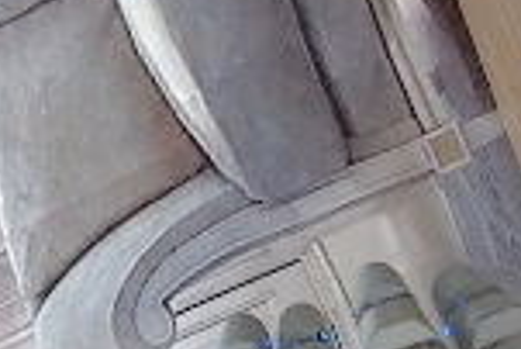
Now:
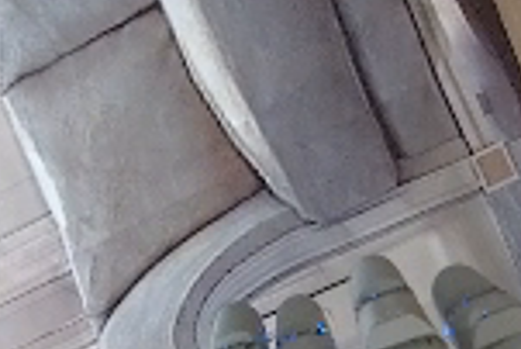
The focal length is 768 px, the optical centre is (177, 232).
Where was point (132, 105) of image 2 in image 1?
[74, 77]
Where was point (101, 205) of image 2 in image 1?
[39, 182]
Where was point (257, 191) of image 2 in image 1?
[201, 169]
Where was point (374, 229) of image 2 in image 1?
[321, 210]
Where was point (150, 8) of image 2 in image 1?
out of view
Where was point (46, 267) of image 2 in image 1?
out of view
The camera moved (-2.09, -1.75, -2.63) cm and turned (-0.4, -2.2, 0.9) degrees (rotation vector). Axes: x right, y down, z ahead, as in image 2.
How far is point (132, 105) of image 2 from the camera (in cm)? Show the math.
Same point in image 1: (74, 77)
Lens distortion: small, but non-square pixels can throw off triangulation
Depth ≈ 58.1 cm
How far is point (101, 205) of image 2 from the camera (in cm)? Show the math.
Same point in image 1: (39, 182)
Lens distortion: small
With the camera's turn undone = (39, 182) rotated by (0.4, 2.2, -0.9) degrees = (68, 179)
Shift in x = 68 - 101 = -33 px
Pixels from centre = 68 - 177 = -109 px
Depth = (focal length × move right - pixels from centre × move ahead) / shift = (768 × (-2.09) - (-109) × (-2.63)) / (-33) = (-1605.12 - 286.67) / (-33) = -1891.79 / (-33) = 57.3 cm
